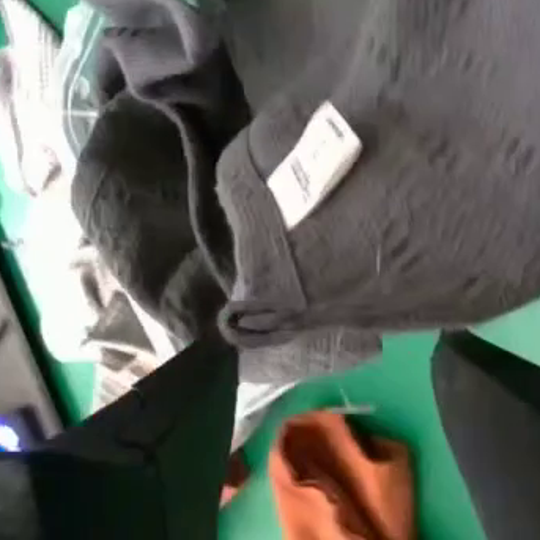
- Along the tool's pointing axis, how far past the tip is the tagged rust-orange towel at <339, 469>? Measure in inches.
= 6.8
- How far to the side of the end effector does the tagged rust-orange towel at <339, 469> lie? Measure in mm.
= 24 right
